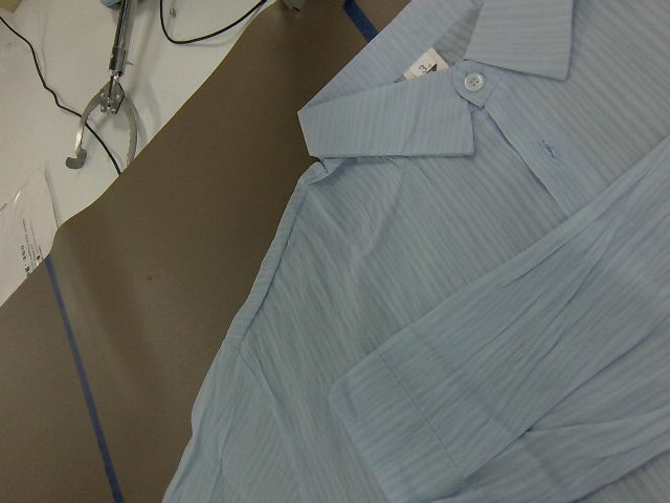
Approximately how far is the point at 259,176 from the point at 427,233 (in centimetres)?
15.0

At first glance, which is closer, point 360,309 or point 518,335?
point 518,335

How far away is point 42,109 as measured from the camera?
75.9cm

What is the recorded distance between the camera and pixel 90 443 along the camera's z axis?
1.448 feet

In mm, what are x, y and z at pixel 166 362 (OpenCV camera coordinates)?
(-143, 95, 408)

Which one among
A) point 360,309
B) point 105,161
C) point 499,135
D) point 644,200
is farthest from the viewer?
point 105,161

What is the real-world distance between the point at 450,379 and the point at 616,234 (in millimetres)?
122

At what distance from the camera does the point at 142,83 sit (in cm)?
64.4

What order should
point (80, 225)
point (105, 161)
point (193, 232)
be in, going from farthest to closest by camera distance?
point (105, 161), point (80, 225), point (193, 232)

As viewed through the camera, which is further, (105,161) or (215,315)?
(105,161)

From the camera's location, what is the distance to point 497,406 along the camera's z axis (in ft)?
0.895

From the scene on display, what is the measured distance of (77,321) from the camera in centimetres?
47.4

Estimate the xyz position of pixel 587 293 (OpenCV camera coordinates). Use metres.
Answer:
(0.134, 0.023, 0.258)

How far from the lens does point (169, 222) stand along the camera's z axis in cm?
43.0

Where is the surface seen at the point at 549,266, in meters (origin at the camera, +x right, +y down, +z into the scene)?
(0.119, 0.009, 0.270)

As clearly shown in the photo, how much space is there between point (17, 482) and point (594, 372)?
545mm

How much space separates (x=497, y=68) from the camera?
11.92 inches

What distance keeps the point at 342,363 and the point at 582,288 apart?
6.10 inches

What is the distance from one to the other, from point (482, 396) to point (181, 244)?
27.4cm

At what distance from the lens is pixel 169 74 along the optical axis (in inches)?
24.45

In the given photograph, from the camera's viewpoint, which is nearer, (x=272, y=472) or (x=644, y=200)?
(x=644, y=200)

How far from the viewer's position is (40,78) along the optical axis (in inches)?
30.57

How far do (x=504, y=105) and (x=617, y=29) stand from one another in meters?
0.071
